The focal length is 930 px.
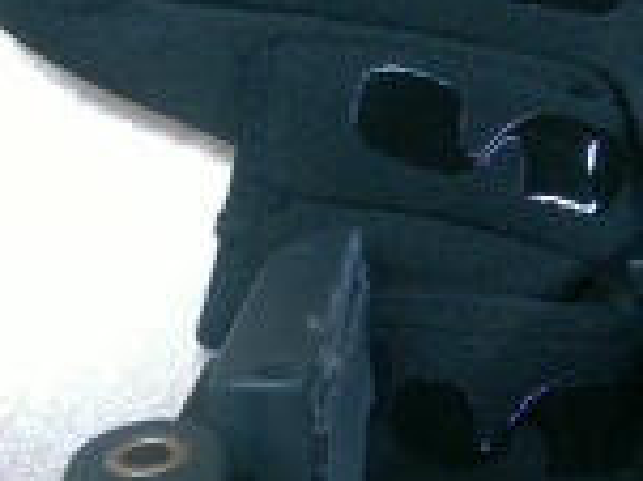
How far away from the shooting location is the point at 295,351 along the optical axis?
0.079 meters

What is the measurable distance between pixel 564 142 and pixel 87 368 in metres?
0.062

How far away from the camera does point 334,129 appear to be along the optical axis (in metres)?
0.107

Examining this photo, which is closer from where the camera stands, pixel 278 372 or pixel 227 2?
pixel 278 372

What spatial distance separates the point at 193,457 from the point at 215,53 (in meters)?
0.064

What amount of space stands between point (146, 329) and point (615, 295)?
0.056m

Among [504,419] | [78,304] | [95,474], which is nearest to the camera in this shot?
[95,474]

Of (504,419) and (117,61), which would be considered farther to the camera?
(117,61)

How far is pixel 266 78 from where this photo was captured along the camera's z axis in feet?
0.371

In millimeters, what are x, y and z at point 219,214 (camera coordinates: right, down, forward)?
(-12, -3, 119)

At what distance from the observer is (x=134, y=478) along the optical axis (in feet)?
0.231

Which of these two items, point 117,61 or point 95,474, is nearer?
point 95,474

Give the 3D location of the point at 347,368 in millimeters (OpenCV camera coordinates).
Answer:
(3, 12, 84)

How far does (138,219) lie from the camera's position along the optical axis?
0.119 meters

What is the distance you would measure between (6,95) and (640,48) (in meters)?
0.078

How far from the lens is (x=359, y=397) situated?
0.090 m

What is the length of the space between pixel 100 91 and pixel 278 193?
3.0 centimetres

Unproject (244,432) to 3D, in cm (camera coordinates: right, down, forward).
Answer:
(-0.6, 1.5, 7.5)

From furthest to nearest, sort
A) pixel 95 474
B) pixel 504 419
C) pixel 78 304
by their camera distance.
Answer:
pixel 78 304 > pixel 504 419 > pixel 95 474

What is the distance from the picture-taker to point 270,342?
0.081 m

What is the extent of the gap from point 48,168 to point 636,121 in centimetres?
7.1

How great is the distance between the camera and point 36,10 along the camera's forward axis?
0.125 metres

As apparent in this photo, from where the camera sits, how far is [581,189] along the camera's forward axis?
10.2 centimetres
